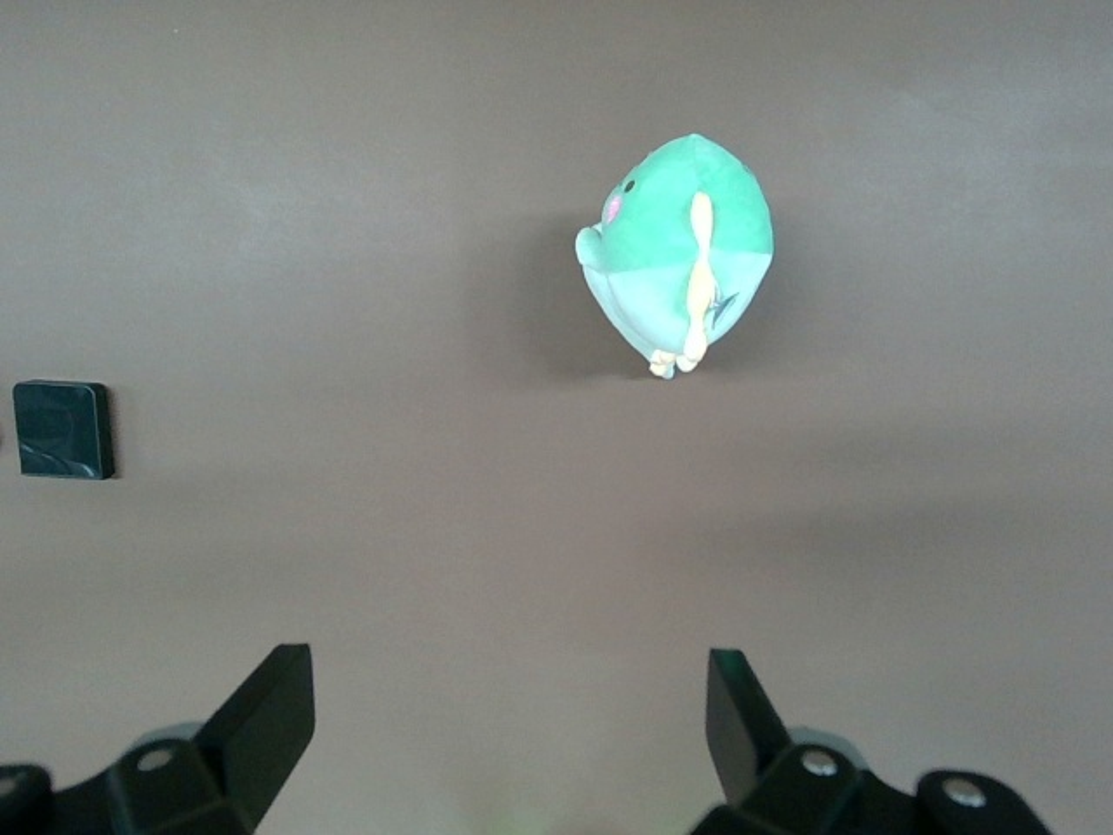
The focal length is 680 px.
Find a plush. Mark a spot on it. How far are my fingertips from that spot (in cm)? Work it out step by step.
Where the fingertips would meet: at (516, 665), depth ≈ 16.4 cm
Plush: at (673, 256), depth ≈ 38.6 cm
Ahead = object depth - fingertip depth = 38.6 - 16.4 = 22.2 cm
Right of the fingertips ≈ 7.6 cm
Down from the fingertips ≈ -15.4 cm
Distance = √(ahead² + right² + down²) = √(22.2² + 7.6² + (-15.4)²) = 28.1 cm
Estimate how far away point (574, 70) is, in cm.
52.7
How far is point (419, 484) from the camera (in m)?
0.592
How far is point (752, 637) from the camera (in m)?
0.611
